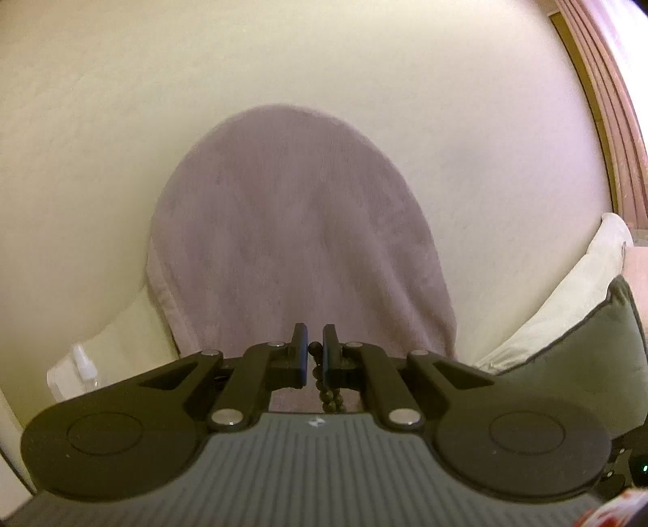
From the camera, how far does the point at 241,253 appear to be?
1.163 ft

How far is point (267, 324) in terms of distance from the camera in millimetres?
369

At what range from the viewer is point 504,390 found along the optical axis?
0.061m

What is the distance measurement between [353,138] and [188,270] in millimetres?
292

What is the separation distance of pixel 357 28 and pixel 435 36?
238 mm

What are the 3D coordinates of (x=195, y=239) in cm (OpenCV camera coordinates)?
(-14.2, -2.1, 33.0)

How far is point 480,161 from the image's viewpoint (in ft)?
1.956

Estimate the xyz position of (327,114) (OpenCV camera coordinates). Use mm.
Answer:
(15, -206, 403)

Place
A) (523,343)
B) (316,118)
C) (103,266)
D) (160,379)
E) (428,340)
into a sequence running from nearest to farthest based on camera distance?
(160,379)
(103,266)
(316,118)
(428,340)
(523,343)

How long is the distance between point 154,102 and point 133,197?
0.128 metres

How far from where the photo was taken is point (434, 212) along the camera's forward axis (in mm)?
537

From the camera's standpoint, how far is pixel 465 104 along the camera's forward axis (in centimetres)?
57.0

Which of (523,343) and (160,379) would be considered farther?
(523,343)

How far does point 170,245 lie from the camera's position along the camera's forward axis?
31.8 centimetres

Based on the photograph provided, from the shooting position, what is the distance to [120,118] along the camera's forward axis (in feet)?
0.971

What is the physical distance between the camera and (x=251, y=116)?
35.1 cm

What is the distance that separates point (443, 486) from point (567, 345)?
1.811 ft

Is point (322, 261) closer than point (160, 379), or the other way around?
point (160, 379)

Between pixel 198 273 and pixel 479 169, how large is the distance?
611 millimetres

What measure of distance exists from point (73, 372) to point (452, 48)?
36.57 inches

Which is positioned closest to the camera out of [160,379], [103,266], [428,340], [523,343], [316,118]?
[160,379]

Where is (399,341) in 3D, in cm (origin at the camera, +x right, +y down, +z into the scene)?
(13.0, 13.3, 45.4)

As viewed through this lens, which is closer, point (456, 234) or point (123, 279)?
point (123, 279)
